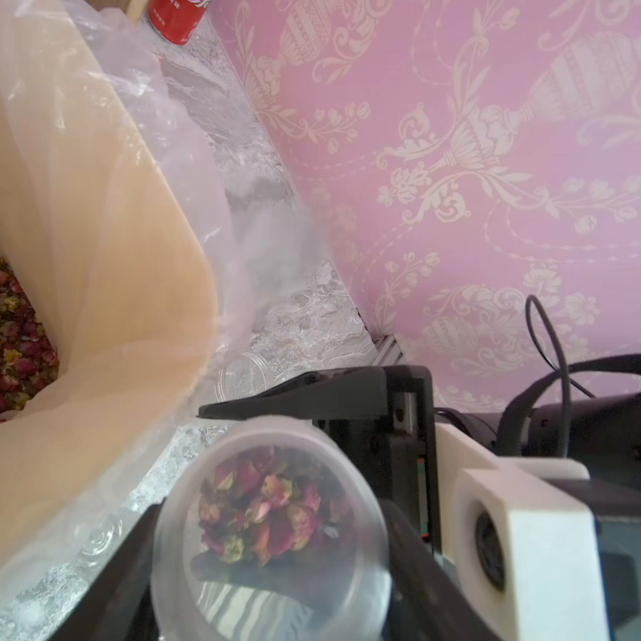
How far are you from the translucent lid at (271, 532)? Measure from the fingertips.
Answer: About 14 mm.
